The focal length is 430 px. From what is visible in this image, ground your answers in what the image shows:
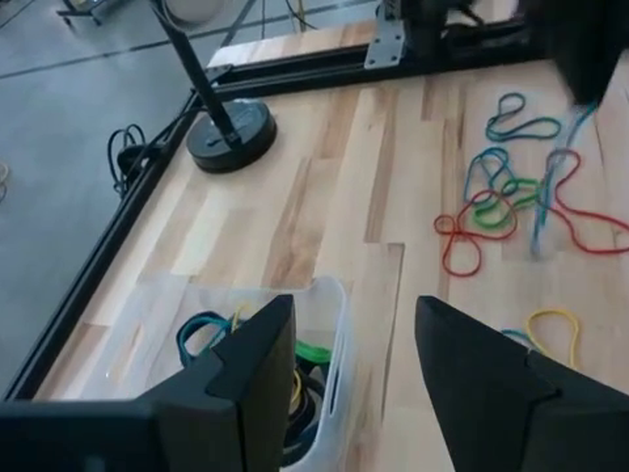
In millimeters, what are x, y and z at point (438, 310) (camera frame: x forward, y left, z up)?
(94, -28, -17)

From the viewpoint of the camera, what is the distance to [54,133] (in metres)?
2.843

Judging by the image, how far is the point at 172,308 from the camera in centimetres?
45.5

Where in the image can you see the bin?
(334, 315)

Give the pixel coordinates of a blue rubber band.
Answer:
(544,203)

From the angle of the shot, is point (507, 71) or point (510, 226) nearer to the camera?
point (510, 226)

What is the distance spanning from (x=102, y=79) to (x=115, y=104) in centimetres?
50.5

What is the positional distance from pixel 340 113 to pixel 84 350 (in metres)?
0.423

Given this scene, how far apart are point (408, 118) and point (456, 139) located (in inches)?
2.94

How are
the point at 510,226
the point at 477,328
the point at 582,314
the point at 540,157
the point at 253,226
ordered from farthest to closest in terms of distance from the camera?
1. the point at 253,226
2. the point at 540,157
3. the point at 510,226
4. the point at 582,314
5. the point at 477,328

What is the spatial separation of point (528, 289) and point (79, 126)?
3.104 metres

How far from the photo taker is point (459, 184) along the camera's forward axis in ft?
1.444

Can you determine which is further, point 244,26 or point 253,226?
point 244,26

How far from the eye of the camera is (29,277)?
78.62 inches

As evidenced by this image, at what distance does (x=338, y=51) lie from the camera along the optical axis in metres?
0.640

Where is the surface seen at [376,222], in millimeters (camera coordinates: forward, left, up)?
(443, -65, 14)

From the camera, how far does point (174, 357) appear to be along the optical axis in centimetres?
41.6

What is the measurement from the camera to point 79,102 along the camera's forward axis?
302.7 centimetres

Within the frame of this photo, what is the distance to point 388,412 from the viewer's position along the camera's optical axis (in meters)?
0.324
